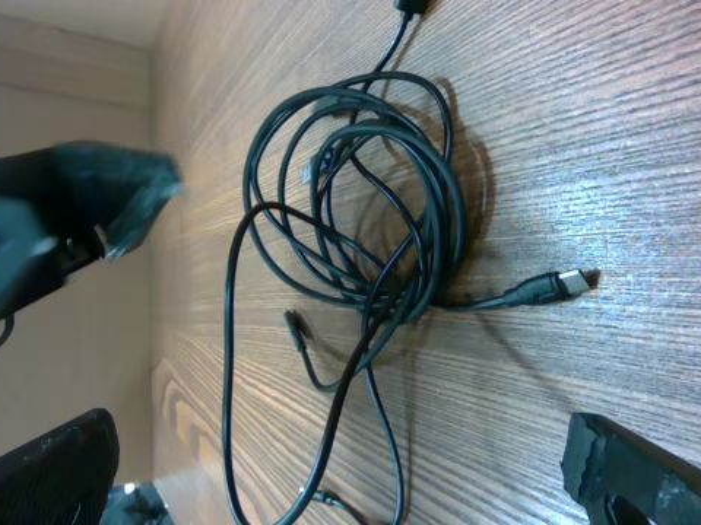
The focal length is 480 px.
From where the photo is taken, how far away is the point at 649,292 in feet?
0.440

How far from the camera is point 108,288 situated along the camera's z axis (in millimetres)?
823

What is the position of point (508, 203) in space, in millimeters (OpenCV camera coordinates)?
(59, -22, 176)

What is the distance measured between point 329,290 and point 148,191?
11.7cm

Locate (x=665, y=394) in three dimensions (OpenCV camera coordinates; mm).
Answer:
(88, 37, 131)

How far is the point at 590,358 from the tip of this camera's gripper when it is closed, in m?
0.094

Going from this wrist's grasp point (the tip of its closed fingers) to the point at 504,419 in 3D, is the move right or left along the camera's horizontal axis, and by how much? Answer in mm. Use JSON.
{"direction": "right", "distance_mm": 59}

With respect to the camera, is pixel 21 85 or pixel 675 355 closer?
pixel 675 355

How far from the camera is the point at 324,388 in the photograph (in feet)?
0.966

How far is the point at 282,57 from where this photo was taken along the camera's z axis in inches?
13.95

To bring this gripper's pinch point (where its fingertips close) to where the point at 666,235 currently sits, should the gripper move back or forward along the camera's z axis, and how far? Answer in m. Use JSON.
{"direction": "forward", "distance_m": 0.035}

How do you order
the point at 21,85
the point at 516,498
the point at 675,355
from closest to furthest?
the point at 675,355, the point at 516,498, the point at 21,85

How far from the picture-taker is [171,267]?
696 millimetres

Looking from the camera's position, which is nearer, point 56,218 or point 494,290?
point 494,290

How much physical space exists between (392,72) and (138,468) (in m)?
0.870

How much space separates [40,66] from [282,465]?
78.7 cm

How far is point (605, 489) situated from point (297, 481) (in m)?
0.287

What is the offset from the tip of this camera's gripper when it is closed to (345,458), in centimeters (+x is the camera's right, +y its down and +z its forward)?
(-0.2, 8.0, 18.2)

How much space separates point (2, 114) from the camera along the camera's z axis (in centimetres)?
74.7

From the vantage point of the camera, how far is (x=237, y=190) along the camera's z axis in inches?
17.34

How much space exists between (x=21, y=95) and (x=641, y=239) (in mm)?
918

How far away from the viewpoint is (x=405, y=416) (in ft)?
0.751

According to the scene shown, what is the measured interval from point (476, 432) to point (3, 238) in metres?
0.187

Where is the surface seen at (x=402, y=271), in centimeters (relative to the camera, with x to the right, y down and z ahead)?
(2.5, 0.5, 22.8)

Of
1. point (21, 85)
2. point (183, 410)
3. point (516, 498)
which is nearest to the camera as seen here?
point (516, 498)

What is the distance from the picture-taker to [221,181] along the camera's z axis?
487 mm

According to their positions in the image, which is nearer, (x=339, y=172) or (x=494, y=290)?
(x=494, y=290)
